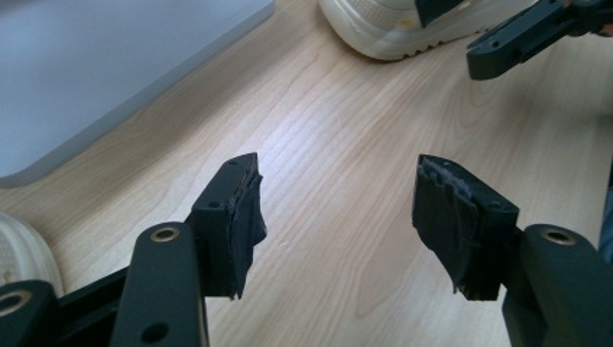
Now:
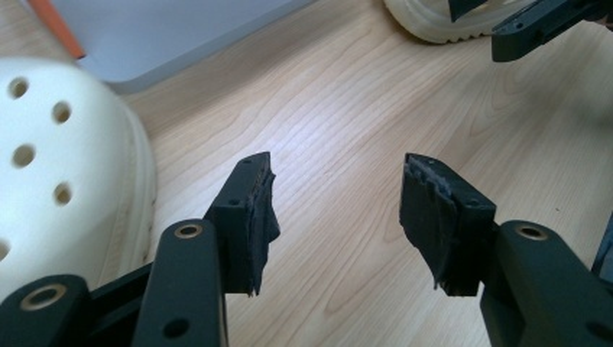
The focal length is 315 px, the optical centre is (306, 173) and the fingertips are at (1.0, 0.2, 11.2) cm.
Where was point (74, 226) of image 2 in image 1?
out of view
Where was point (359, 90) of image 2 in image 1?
[313, 129]
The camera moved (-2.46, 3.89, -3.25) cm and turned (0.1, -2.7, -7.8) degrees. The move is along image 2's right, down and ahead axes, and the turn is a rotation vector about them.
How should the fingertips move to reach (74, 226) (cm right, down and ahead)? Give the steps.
In image 1: out of view, so can't triangulate
Estimated depth ~ 11.3 cm
Right of the camera = (x - centre x) * depth / focal length = (74 - 306) * 11.3 / 315 = -8.3 cm
Down from the camera = (y - centre y) * depth / focal length = (226 - 173) * 11.3 / 315 = 1.9 cm
From the fingertips = (right, down, depth) - fingertips = (-8.3, 1.9, 11.3) - (1.0, 0.2, 11.2) = (-9.3, 1.7, 0.1) cm
Between the fingers? no
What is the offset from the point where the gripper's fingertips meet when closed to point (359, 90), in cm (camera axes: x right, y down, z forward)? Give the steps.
In image 1: (313, 129)
Lens distortion: small
Without the rotation = (313, 129) rotated by (-0.1, 2.7, 7.8) degrees = (334, 132)
Disparity in y = 132 - 90 = 42 px
Pixels from centre = 132 - 173 = -41 px
Depth = (focal length * move down - pixels from centre * move ahead) / disparity = (315 * 3.89 - (-41) * (-3.25)) / 42 = (1225.35 - 133.25) / 42 = 1092.1 / 42 = 26.0 cm
Right of the camera = (x - centre x) * depth / focal length = (359 - 306) * 26.0 / 315 = 4.4 cm
Down from the camera = (y - centre y) * depth / focal length = (90 - 173) * 26.0 / 315 = -6.9 cm
From the fingertips = (right, down, depth) - fingertips = (4.4, -6.9, 26.0) - (1.0, 0.2, 11.2) = (3.4, -7.1, 14.8) cm
Between the fingers? no
